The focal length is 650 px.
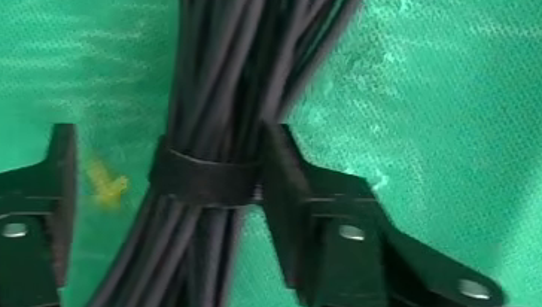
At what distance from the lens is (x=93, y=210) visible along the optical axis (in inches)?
7.32

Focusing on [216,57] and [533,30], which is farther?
[533,30]

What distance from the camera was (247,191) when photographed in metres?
0.162

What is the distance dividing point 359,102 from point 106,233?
0.082 meters

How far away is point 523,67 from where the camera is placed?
190 millimetres

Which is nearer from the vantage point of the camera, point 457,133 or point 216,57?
point 216,57

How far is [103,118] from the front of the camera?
0.179m

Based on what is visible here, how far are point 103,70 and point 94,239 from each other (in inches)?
2.00

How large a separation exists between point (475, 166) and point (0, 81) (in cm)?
13.6

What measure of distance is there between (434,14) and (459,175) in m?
0.046

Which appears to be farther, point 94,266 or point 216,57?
point 94,266

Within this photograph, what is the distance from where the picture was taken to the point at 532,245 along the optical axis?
0.204 metres

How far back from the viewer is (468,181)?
197 millimetres

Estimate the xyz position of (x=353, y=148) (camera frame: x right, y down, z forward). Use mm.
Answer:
(22, -2, 190)

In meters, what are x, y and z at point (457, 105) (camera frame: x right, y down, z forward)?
(0.049, -0.013, 0.190)

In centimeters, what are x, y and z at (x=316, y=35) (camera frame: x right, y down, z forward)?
(1.1, -3.0, 16.8)

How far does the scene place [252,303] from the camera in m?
0.199

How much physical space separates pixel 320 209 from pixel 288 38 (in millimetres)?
48

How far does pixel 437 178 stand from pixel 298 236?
0.250 ft

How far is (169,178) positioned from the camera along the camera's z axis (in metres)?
0.158

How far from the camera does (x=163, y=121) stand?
18.2cm
